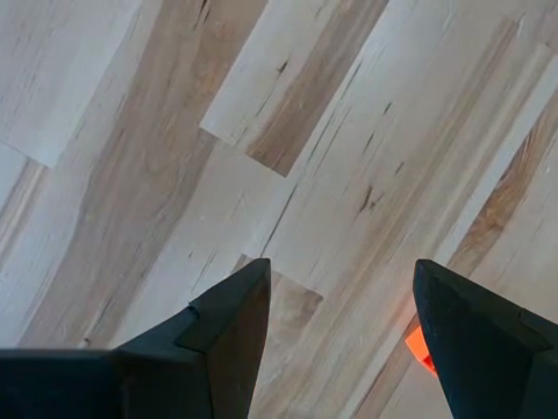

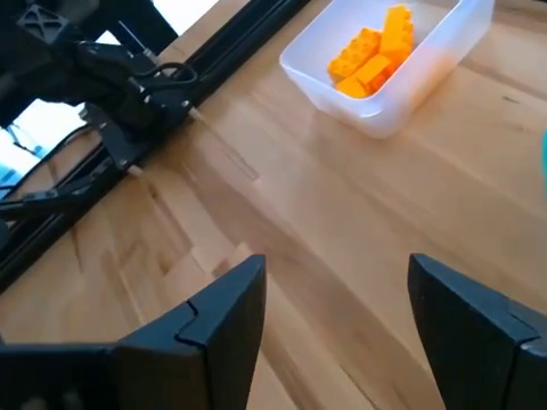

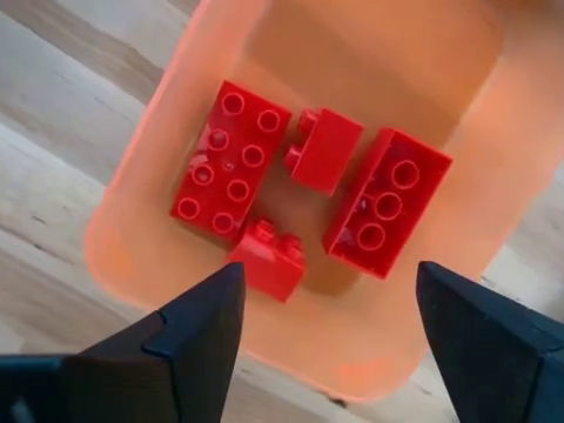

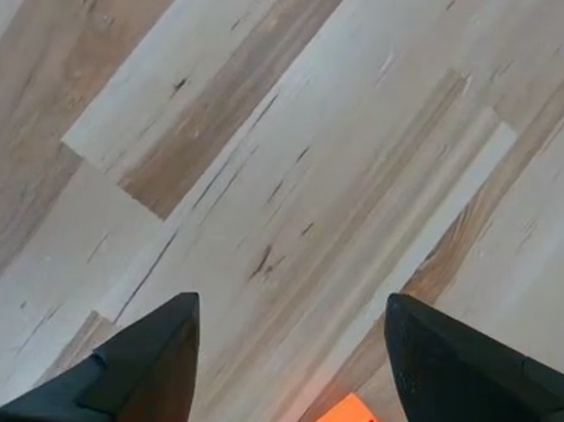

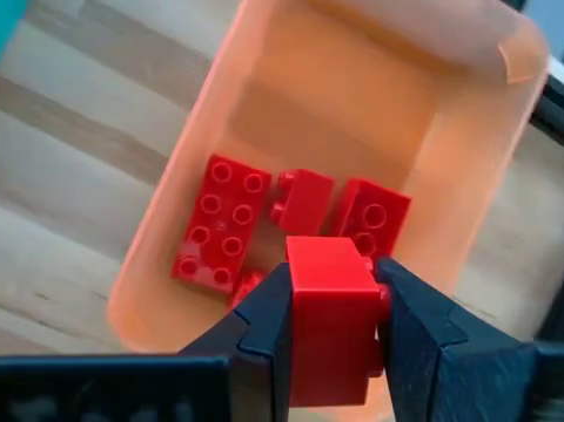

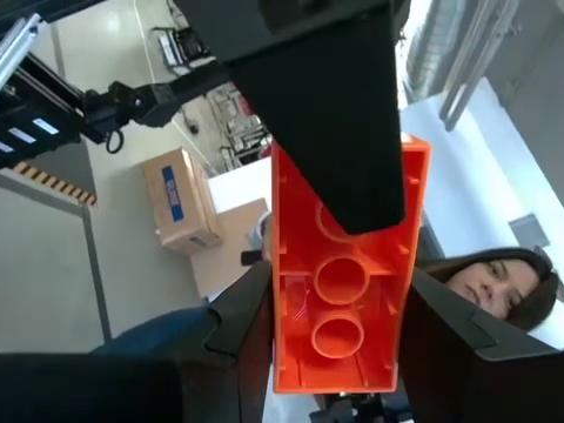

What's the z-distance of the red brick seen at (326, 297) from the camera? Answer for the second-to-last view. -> 3.3 in.
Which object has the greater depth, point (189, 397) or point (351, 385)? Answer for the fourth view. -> Point (351, 385).
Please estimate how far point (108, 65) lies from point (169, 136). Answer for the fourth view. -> 1.2 in.
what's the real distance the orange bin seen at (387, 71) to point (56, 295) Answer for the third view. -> 7.9 in.
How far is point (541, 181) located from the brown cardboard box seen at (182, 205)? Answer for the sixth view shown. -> 117.7 in.
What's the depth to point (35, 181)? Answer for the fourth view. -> 6.3 in.
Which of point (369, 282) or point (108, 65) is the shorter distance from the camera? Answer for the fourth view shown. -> Point (108, 65).
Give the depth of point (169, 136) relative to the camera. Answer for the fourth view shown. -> 6.7 in.
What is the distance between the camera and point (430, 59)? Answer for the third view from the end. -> 7.5 in.
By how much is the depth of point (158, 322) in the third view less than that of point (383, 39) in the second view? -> 11.3 in.
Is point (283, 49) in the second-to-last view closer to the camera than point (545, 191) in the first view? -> No.
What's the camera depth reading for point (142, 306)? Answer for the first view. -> 7.0 in.
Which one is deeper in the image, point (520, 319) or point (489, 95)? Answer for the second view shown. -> Point (489, 95).
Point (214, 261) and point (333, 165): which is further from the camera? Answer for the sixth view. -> Point (214, 261).
